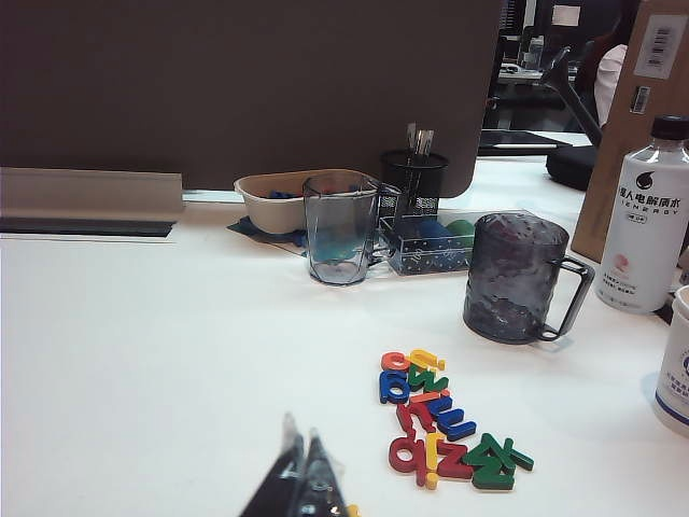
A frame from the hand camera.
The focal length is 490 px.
> How wide does the hand have to open to take the grey mug?
10.0 cm
> Depth comparison between the pen holder and the bottle: which is farther?
The pen holder
> camera to the grey mug distance pls
41.9 cm
